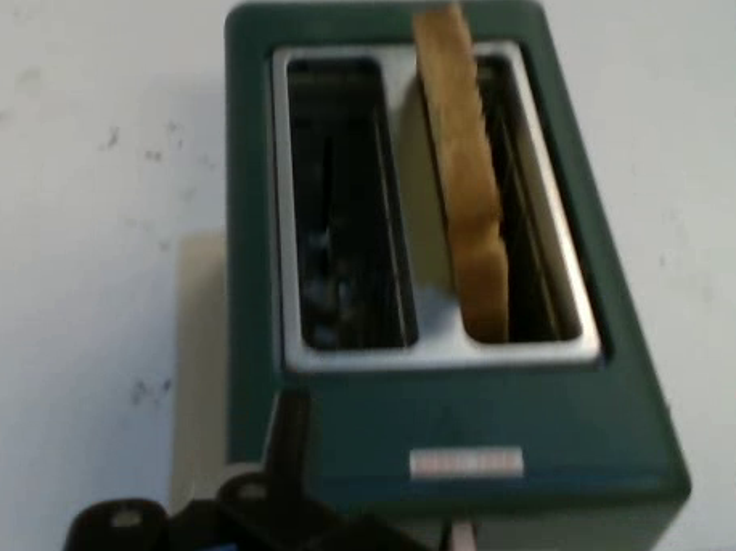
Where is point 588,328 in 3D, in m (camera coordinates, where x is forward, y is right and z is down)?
(0.296, 0.067, 0.016)

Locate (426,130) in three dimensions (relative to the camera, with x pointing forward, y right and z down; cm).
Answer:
(34.3, 2.1, -5.1)

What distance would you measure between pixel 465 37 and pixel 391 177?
0.063 meters

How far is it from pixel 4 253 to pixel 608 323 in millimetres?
340

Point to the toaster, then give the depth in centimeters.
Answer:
(606, 391), 28.4 centimeters

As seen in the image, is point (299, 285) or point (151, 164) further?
point (151, 164)

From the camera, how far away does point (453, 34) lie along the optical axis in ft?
0.976

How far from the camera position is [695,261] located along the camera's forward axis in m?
0.527

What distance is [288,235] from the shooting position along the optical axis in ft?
1.023

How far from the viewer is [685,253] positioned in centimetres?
53.0

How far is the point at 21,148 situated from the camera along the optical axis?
555 mm

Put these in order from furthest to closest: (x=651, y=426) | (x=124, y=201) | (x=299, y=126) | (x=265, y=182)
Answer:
(x=124, y=201) → (x=299, y=126) → (x=265, y=182) → (x=651, y=426)

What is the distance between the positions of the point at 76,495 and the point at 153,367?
7.1 centimetres

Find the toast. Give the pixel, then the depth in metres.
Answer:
(462, 166), 0.276 metres

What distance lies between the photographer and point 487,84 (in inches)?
14.75

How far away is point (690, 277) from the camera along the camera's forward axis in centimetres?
52.0

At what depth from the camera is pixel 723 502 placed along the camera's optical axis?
1.464 ft

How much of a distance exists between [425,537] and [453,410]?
0.117ft

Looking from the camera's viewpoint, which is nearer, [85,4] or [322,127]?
[322,127]
